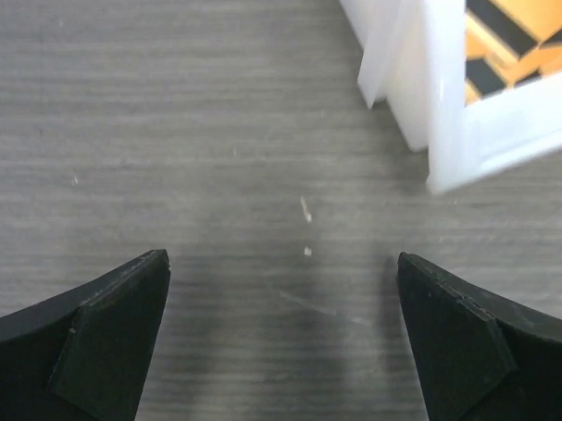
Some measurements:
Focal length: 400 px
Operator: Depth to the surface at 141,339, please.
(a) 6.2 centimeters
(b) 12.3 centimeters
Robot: (b) 12.3 centimeters
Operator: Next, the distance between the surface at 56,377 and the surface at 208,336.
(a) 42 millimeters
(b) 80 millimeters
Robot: (b) 80 millimeters
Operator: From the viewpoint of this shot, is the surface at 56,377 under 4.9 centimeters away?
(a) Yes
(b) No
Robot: (b) No
